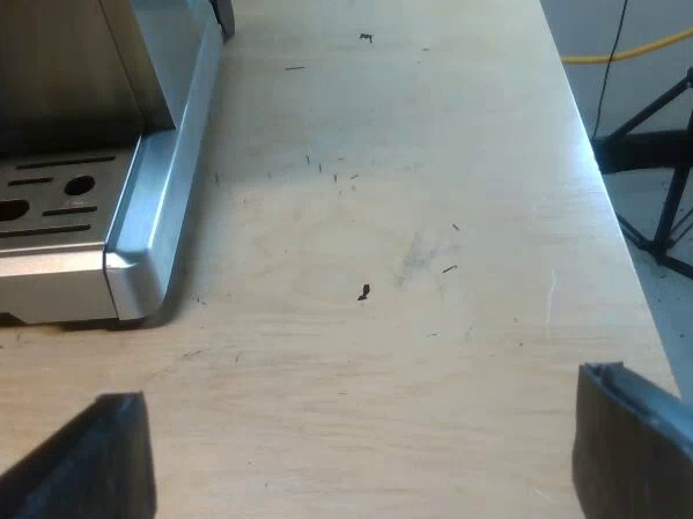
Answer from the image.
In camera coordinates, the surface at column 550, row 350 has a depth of thirty-nine centimetres.
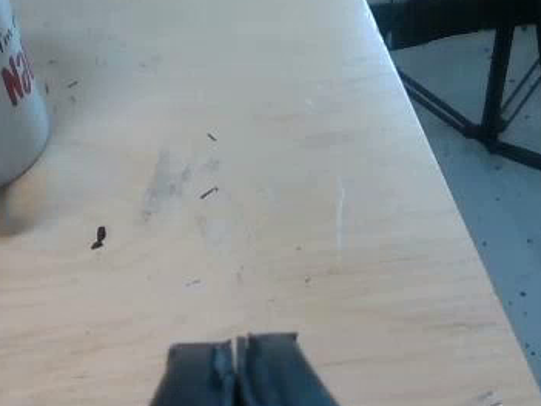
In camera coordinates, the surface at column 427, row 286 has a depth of forty centimetres.
